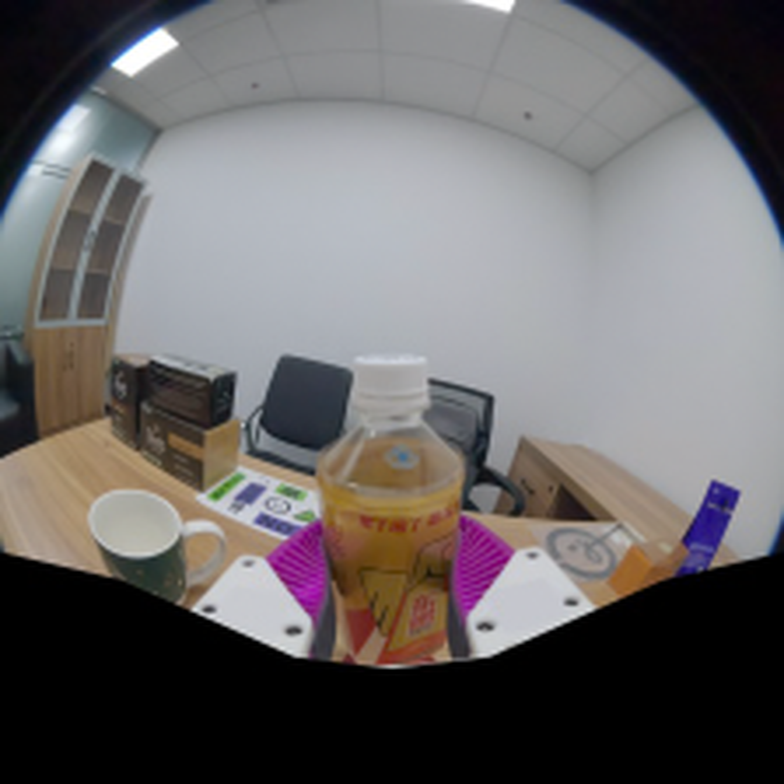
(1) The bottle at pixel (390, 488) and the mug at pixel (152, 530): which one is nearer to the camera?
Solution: The bottle sits closer.
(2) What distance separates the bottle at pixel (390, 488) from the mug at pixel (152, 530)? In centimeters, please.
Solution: Close to 26.0 cm.
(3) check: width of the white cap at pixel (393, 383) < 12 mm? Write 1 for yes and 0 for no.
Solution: 0
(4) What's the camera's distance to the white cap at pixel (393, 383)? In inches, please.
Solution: 3.9 in or so.
